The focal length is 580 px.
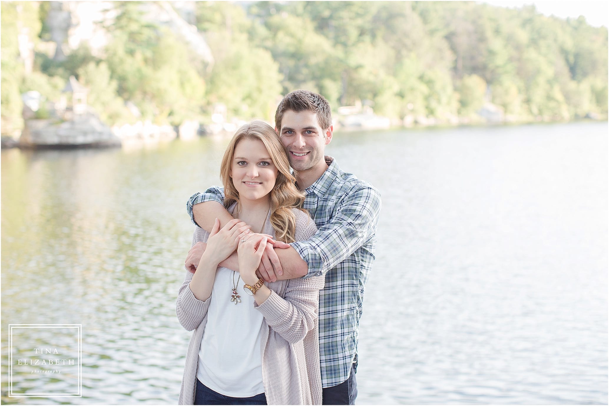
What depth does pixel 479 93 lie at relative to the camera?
58562 millimetres

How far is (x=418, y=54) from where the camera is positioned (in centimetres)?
6066

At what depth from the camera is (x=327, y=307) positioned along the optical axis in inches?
78.6

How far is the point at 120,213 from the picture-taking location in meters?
13.3

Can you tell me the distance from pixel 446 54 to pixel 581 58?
16.1 metres

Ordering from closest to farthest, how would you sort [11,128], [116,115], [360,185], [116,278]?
[360,185]
[116,278]
[11,128]
[116,115]

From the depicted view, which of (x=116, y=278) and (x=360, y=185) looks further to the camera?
(x=116, y=278)

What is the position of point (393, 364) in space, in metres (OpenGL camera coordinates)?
(0.99, -1.79, -6.43)

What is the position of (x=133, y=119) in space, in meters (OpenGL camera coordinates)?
(-9.14, 4.51, -31.05)

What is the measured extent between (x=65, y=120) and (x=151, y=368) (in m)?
22.2

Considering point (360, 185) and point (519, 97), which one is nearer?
point (360, 185)

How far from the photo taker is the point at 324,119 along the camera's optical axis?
6.85ft

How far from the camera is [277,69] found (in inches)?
1842

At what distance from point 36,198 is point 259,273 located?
559 inches

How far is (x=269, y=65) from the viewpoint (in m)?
42.9

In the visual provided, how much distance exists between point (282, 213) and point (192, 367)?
579 mm

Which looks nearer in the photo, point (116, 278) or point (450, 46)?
point (116, 278)

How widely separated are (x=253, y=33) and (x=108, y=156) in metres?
30.0

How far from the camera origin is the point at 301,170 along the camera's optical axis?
80.7 inches

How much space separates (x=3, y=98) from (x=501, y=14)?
5972 cm

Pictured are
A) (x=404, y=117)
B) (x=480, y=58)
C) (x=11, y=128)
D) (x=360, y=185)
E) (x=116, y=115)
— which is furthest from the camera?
(x=480, y=58)

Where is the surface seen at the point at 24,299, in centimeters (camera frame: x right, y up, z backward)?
(-378, -131, -782)

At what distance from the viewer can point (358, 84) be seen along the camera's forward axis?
5072cm
